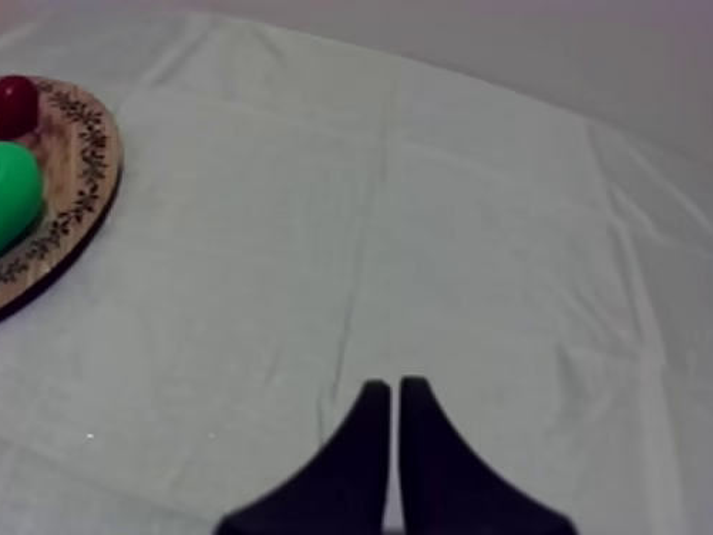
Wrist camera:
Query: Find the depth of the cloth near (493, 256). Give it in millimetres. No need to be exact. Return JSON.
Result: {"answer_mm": 398}
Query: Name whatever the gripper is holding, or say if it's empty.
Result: Nothing, it's empty.
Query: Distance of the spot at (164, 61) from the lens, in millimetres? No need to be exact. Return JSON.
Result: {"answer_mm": 519}
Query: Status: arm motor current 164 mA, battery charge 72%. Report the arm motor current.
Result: 164 mA
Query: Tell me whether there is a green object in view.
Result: Yes, there is.
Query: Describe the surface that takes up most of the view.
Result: A pale, creased cloth
